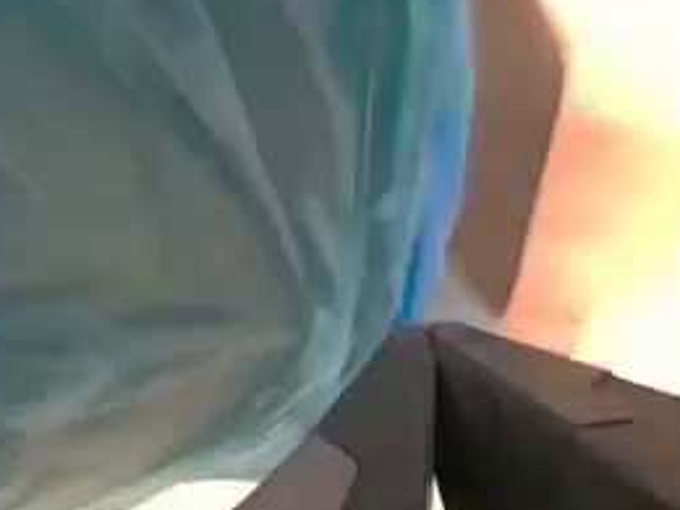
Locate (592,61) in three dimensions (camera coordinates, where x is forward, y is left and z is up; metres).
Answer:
(0.286, -0.086, 0.066)

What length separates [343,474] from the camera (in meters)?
0.06

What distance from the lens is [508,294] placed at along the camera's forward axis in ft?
0.97

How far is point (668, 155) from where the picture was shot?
269 millimetres

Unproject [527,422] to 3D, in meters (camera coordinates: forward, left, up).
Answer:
(0.069, -0.015, -0.013)

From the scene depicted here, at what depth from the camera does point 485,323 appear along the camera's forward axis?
0.30 m

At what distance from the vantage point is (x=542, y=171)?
29.3 centimetres

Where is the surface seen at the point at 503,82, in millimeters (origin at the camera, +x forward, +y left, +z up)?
(305, -59, 63)

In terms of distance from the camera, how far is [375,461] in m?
0.07

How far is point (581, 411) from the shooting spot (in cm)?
6.6

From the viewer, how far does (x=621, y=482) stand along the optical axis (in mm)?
55

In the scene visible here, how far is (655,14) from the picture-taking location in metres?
0.28
